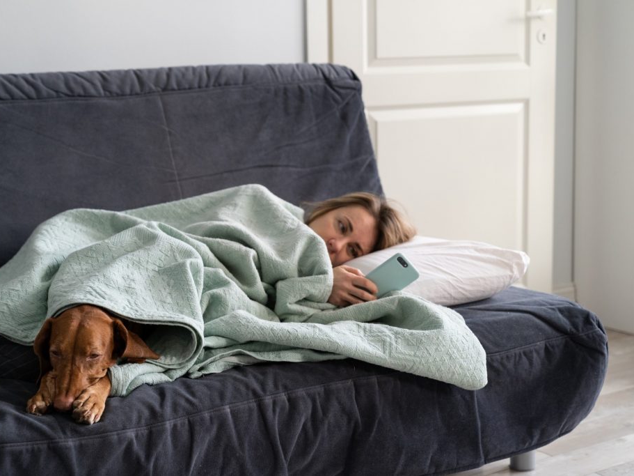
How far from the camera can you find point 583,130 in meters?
2.94

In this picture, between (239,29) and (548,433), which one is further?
(239,29)

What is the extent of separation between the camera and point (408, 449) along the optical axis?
4.56 feet

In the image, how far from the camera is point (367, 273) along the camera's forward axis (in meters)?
1.67

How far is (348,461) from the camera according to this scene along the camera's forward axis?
135 centimetres

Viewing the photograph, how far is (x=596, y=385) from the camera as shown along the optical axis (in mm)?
1594

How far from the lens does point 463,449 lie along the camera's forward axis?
146 cm

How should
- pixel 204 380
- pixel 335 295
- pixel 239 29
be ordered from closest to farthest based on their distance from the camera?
1. pixel 204 380
2. pixel 335 295
3. pixel 239 29

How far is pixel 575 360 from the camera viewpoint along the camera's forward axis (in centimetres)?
157

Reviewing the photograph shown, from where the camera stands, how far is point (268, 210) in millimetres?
1748

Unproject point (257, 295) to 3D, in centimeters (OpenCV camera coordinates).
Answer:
(-11, 11, 153)

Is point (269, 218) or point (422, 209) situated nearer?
point (269, 218)

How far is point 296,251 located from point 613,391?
3.93 feet

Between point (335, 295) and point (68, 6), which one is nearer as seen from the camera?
point (335, 295)

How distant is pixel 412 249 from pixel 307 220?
25 cm

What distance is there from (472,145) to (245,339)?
64.1 inches

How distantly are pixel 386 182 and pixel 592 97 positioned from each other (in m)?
0.89

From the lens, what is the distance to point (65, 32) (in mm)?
2134

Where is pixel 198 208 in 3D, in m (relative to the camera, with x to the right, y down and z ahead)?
(-0.27, -0.07, 1.78)

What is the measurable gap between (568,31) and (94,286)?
2.26 meters

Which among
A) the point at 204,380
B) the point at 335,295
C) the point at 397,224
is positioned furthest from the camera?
the point at 397,224

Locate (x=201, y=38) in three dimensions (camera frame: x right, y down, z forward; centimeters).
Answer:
(-34, -59, 232)

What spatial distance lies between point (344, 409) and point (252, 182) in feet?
2.54
